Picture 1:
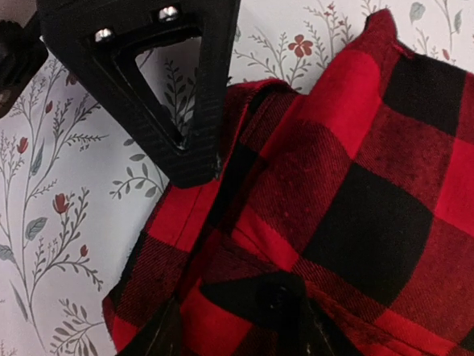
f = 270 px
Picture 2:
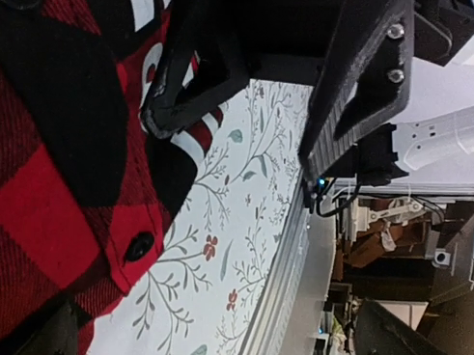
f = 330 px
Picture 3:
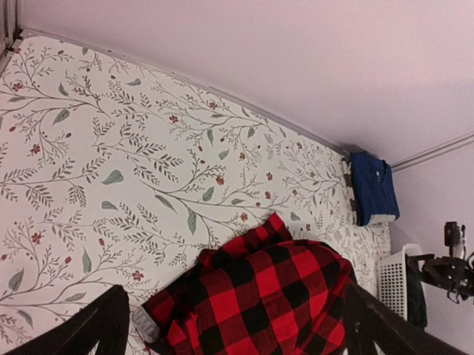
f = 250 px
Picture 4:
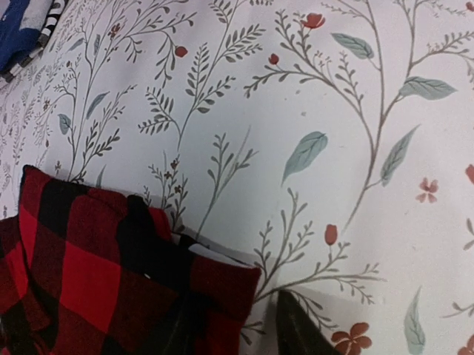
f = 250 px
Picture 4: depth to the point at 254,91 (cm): 11.7
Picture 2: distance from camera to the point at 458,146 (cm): 37.2
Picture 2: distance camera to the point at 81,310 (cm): 9.4
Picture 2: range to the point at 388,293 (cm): 404.5
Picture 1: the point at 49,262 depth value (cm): 13.0
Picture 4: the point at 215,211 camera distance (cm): 11.4
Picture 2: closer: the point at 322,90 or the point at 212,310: point at 322,90
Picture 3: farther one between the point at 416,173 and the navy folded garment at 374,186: point at 416,173
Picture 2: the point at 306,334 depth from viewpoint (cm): 57.6
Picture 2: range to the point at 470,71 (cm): 53.7
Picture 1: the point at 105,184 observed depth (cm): 13.3
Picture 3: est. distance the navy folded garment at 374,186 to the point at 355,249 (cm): 19.7
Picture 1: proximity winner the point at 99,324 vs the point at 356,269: point at 356,269
